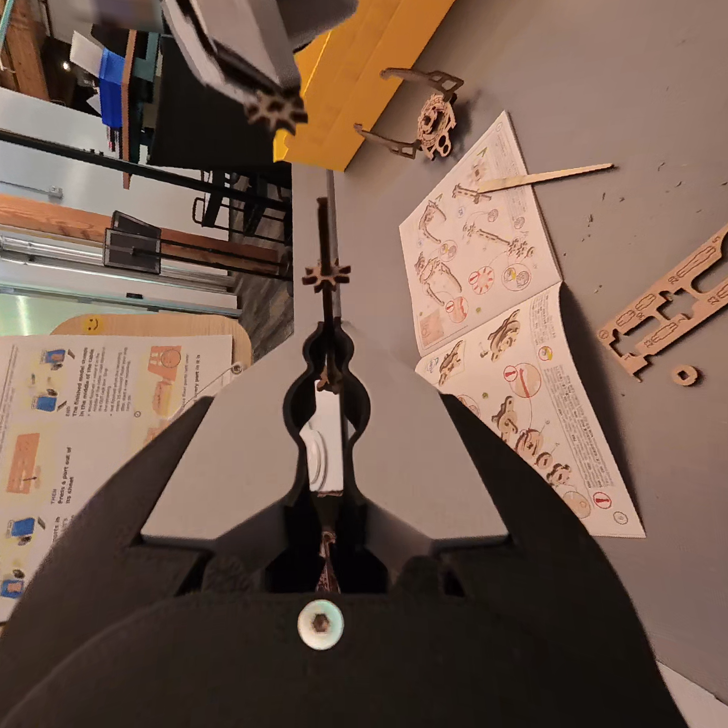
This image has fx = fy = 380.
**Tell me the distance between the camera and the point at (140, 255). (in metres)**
Around 2.277 m

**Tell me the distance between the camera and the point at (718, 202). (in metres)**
Around 0.193 m

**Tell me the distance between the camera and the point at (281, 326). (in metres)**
Around 3.006 m

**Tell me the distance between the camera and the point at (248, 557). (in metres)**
Around 0.067 m

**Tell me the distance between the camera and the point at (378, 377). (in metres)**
Around 0.103 m

